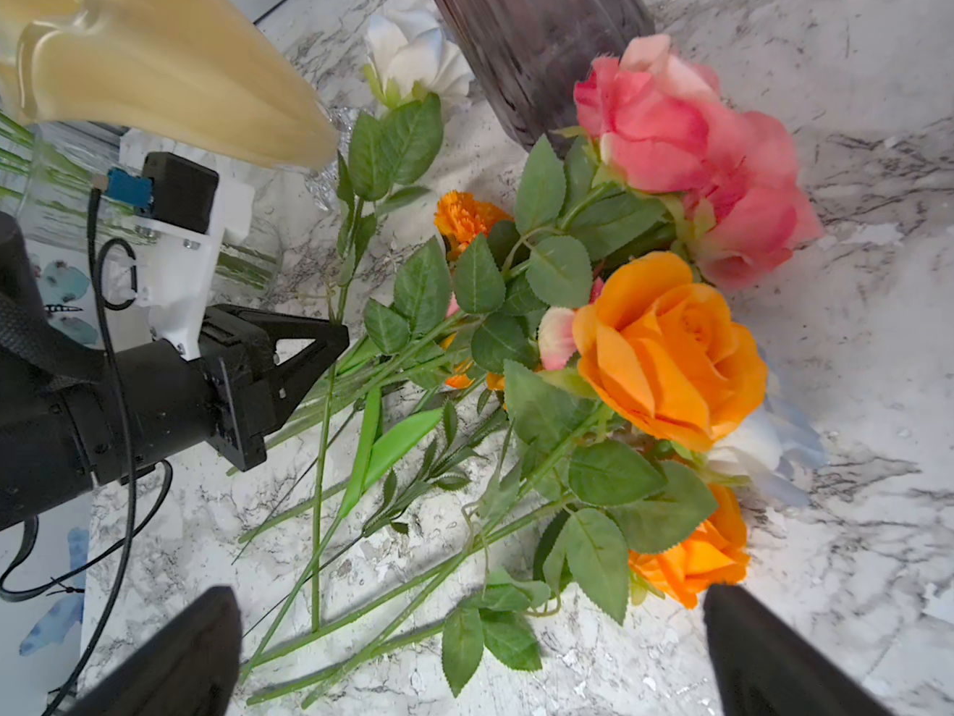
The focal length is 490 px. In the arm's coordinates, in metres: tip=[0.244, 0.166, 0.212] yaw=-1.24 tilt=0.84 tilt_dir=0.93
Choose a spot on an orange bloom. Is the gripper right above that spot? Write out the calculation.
Orange bloom: at (710, 560)
Spot straight below the gripper: (639, 523)
Gap right in the picture ~ 0.026 m
Gap up in the picture ~ -0.014 m
Picture right, in the arm's axes = (cos(yaw), sin(yaw)) = (cos(-1.24), sin(-1.24)) = (0.325, -0.946)
Picture up, in the arm's axes = (-sin(yaw), cos(yaw)) = (0.946, 0.325)
Move = gap right * picture right + gap up * picture up = 0.026 * (0.325, -0.946) + (-0.014) * (0.946, 0.325) = (-0.005, -0.029) m
Goal = tip + move = (0.244, 0.166) + (-0.005, -0.029) = (0.239, 0.137) m
Distance to move = sqrt((-0.005)**2 + (-0.029)**2) = 0.029 m
Lined up (within 0.02 m)? 0.029 >= 0.02, so no
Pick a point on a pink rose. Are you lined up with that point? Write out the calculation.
Pink rose: at (700, 150)
Spot straight below the gripper: (639, 523)
Gap right in the picture ~ 0.039 m
Gap up in the picture ~ 0.148 m
Picture right, in the arm's axes = (cos(yaw), sin(yaw)) = (cos(-1.24), sin(-1.24)) = (0.325, -0.946)
Picture up, in the arm's axes = (-sin(yaw), cos(yaw)) = (0.946, 0.325)
Move = gap right * picture right + gap up * picture up = 0.039 * (0.325, -0.946) + 0.148 * (0.946, 0.325) = (0.153, 0.011) m
Goal = tip + move = (0.244, 0.166) + (0.153, 0.011) = (0.397, 0.177) m
Distance to move = sqrt(0.153**2 + 0.011**2) = 0.153 m
Lined up (within 0.02 m)? 0.153 >= 0.02, so no
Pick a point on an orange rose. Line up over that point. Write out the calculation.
Orange rose: at (671, 365)
Spot straight below the gripper: (639, 523)
Gap right in the picture ~ 0.026 m
Gap up in the picture ~ 0.059 m
Picture right, in the arm's axes = (cos(yaw), sin(yaw)) = (cos(-1.24), sin(-1.24)) = (0.325, -0.946)
Picture up, in the arm's axes = (-sin(yaw), cos(yaw)) = (0.946, 0.325)
Move = gap right * picture right + gap up * picture up = 0.026 * (0.325, -0.946) + 0.059 * (0.946, 0.325) = (0.064, -0.005) m
Goal = tip + move = (0.244, 0.166) + (0.064, -0.005) = (0.308, 0.161) m
Distance to move = sqrt(0.064**2 + (-0.005)**2) = 0.064 m
Already lined up (within 0.02 m)? 0.064 >= 0.02, so no
